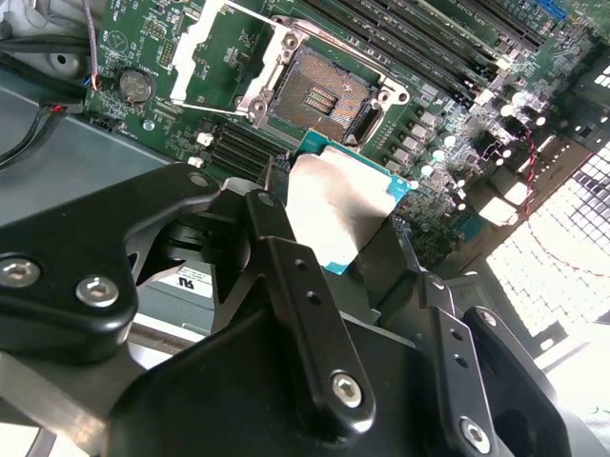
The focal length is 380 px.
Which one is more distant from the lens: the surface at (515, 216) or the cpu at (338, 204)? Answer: It's the surface at (515, 216).
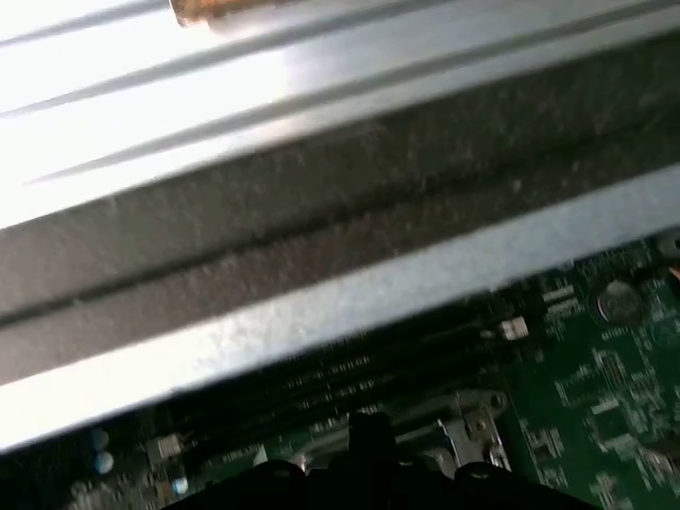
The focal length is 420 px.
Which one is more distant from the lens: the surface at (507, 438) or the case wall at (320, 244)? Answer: It's the surface at (507, 438).
